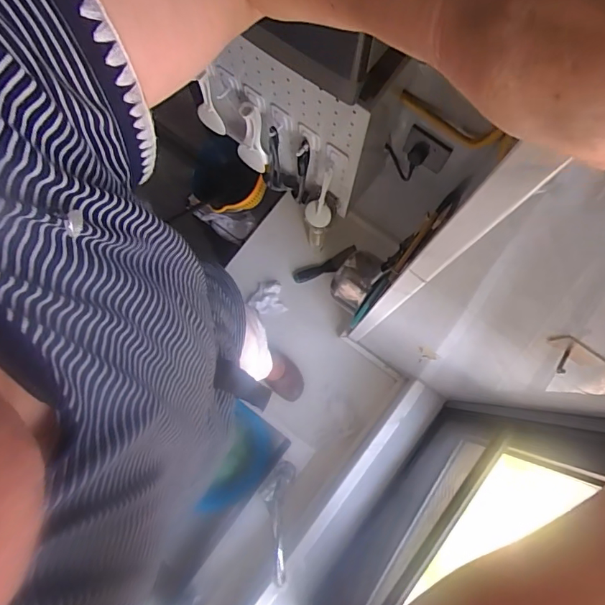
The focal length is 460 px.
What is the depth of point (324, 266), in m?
1.37
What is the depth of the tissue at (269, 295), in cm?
137.0
